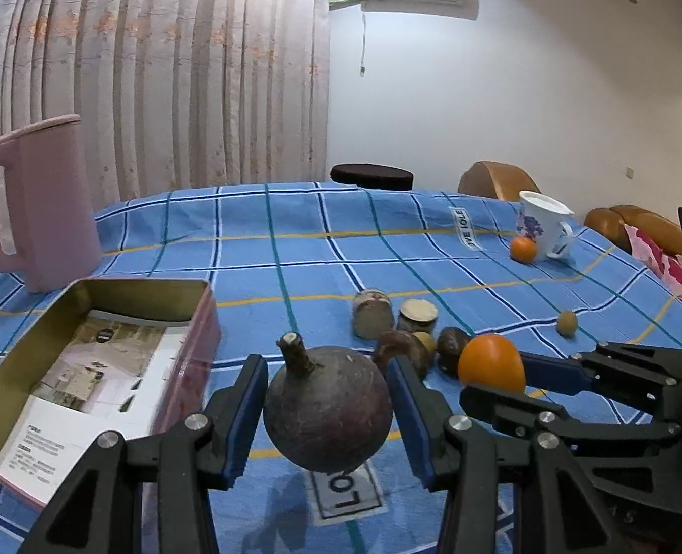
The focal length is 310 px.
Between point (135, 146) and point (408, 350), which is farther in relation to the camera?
point (135, 146)

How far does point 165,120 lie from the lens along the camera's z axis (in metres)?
1.000

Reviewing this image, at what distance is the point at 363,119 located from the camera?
96.24 inches

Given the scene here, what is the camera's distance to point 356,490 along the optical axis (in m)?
0.134

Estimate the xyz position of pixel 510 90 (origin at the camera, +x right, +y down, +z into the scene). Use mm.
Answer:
(1424, -1543, 1945)

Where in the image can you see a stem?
(296, 355)

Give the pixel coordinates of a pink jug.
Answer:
(35, 203)

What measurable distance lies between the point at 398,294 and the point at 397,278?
35 millimetres

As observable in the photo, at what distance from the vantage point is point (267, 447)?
155mm

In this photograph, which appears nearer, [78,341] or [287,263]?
[78,341]

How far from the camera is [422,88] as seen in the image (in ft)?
7.165

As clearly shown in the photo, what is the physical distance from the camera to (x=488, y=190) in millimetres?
1410

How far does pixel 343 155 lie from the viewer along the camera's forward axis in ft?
8.567

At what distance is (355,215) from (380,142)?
233.0 cm

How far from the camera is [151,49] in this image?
2.635 feet

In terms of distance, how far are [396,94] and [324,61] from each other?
0.669m

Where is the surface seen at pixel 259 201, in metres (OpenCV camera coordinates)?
(-0.120, -0.113, 0.441)

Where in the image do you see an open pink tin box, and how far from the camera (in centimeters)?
[85, 369], 17.8 centimeters

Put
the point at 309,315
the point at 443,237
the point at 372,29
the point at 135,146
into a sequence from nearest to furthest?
the point at 309,315 < the point at 443,237 < the point at 135,146 < the point at 372,29

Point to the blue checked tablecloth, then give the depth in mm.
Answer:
(271, 258), 374 mm

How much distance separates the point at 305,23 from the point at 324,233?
2221 mm
